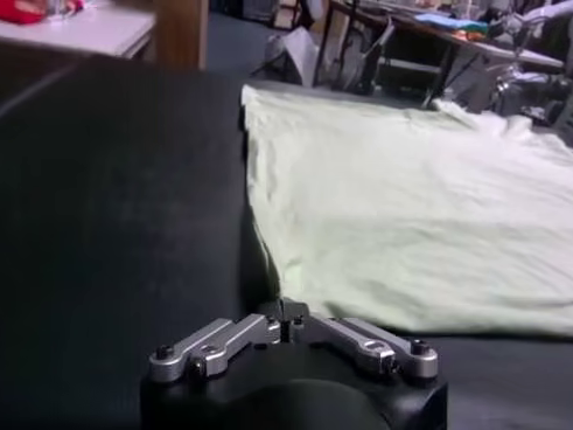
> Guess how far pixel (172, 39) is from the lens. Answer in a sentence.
The distance from the camera to pixel (172, 39) comes out to 1.085 m.
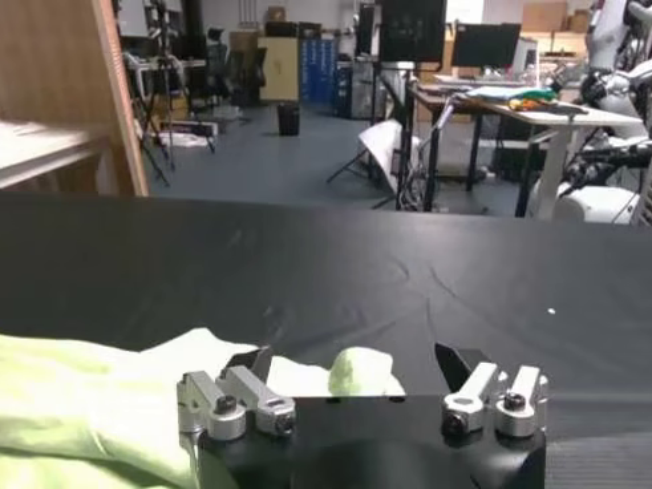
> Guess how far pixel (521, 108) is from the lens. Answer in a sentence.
The distance from the camera to pixel (521, 108) comes out to 1.472 m.
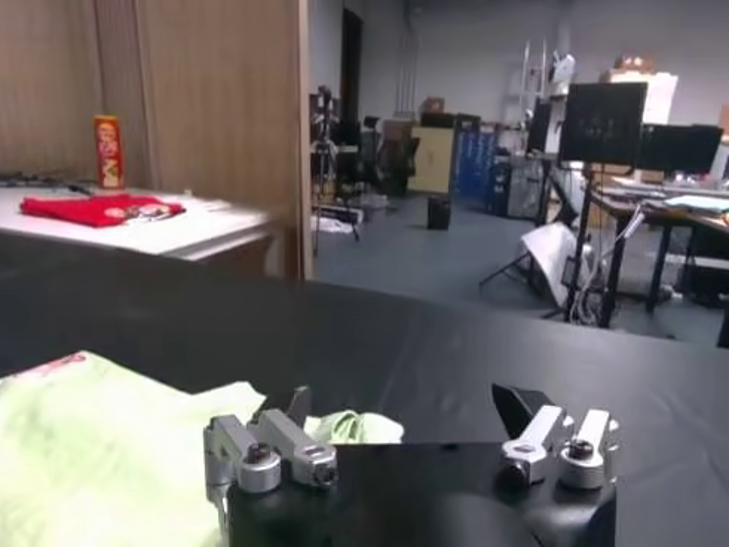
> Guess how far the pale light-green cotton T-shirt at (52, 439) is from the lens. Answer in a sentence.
The distance from the camera to the pale light-green cotton T-shirt at (52, 439) comes out to 0.315 m.
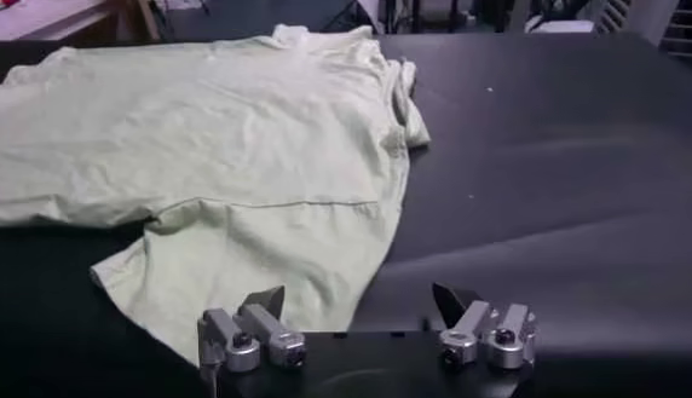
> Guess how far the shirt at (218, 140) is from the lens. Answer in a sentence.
The distance from the camera to the shirt at (218, 140) comes out to 0.399 m.
